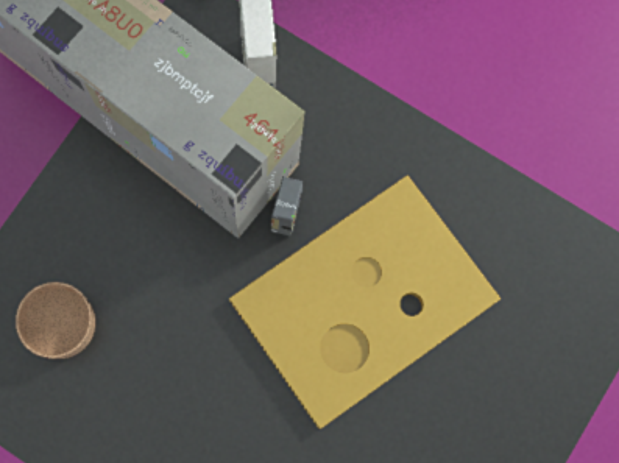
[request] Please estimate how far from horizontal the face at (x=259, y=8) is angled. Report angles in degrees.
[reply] 0 degrees
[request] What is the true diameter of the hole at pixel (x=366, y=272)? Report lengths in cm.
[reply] 2.1 centimeters
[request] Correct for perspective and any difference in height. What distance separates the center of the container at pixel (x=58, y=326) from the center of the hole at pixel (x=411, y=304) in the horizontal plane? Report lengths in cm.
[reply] 24.3 centimeters
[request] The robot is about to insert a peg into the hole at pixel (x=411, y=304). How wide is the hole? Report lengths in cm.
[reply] 1.7 centimeters
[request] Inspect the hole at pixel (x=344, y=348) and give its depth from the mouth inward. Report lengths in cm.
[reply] 0.5 centimeters
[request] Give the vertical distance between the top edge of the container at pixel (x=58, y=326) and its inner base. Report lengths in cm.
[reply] 1.8 centimeters
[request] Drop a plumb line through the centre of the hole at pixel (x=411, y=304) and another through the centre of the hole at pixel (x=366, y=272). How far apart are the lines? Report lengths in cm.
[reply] 3.8 centimeters
